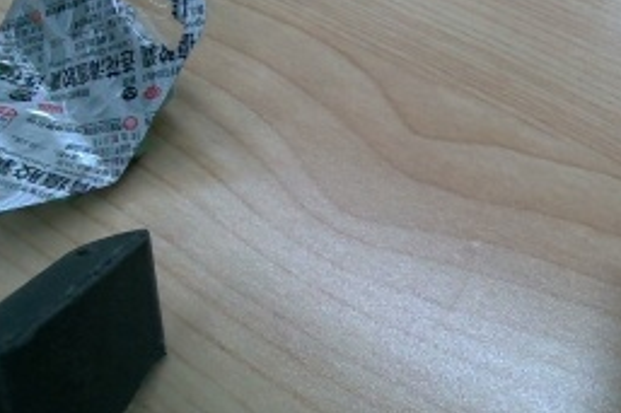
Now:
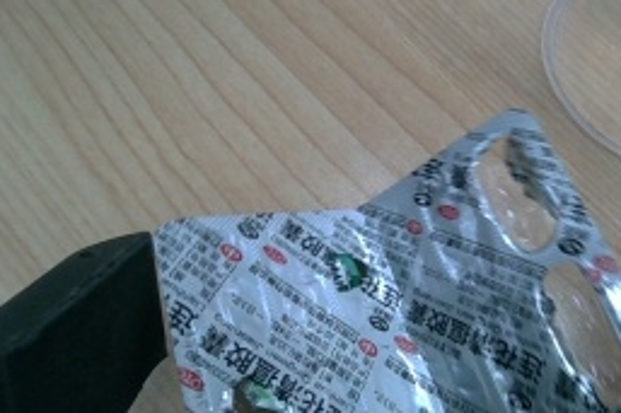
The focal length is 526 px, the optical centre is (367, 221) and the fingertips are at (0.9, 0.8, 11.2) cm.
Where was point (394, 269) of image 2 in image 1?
[33, 59]
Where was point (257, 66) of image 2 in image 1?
out of view
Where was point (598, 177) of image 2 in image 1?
out of view
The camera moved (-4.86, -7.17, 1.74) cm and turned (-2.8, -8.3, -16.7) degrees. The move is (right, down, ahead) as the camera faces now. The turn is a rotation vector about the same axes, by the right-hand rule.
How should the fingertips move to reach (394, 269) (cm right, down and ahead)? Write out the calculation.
Same point in image 1: (33, 59)
Lens distortion: small
With the camera's turn undone = (33, 59) rotated by (2.8, 8.3, 16.7) degrees = (185, -32)
Parallax in y = -32 - 269 = -301 px
Pixels from centre = -32 - 221 = -253 px
Depth = (focal length * move down - pixels from centre * move ahead) / parallax = (526 * (-7.17) - (-253) * 1.74) / (-301) = (-3771.42 - (-440.22)) / (-301) = -3331.2 / (-301) = 11.1 cm
Right of the camera = (x - centre x) * depth / focal length = (394 - 367) * 11.1 / 526 = 0.6 cm
Down from the camera = (y - centre y) * depth / focal length = (269 - 221) * 11.1 / 526 = 1.0 cm
Offset = (right, down, depth) - fingertips = (0.6, 1.0, 11.1) - (0.9, 0.8, 11.2) = (-0.3, 0.2, -0.1) cm
Would closing now pinch that exact spot? yes
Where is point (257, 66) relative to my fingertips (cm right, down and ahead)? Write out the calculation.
Same point in image 1: out of view, so can't triangulate
Estimated depth: about 13.9 cm
Right of the camera = (x - centre x) * depth / focal length = (257 - 367) * 13.9 / 526 = -2.9 cm
Down from the camera = (y - centre y) * depth / focal length = (66 - 221) * 13.9 / 526 = -4.1 cm
Offset = (right, down, depth) - fingertips = (-2.9, -4.1, 13.9) - (0.9, 0.8, 11.2) = (-3.8, -4.9, 2.7) cm
Would closing now pinch that exact spot? no
